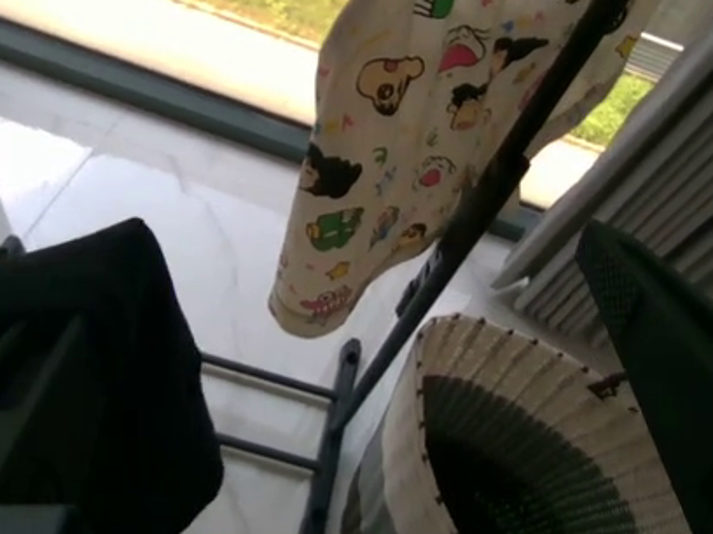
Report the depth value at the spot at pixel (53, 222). Approx. 96.4 cm.
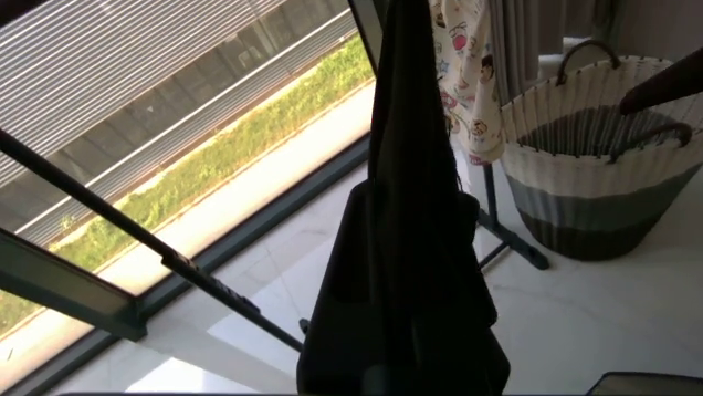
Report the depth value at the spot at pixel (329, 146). Approx. 136.1 cm.
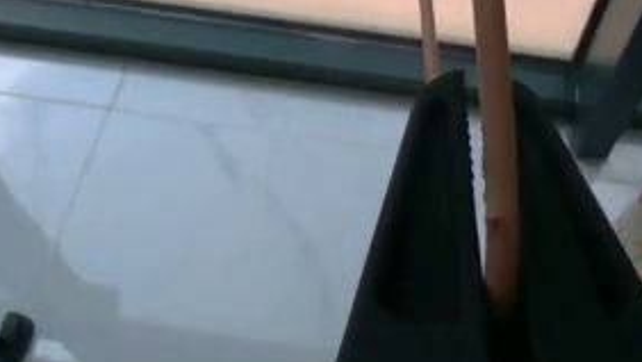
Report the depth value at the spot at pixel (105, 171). Approx. 107.9 cm.
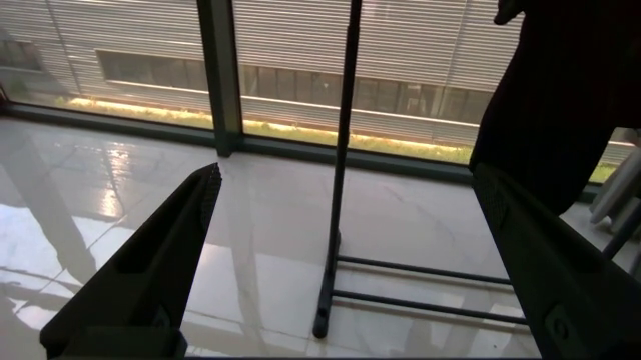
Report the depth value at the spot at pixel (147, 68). Approx. 139.4 cm.
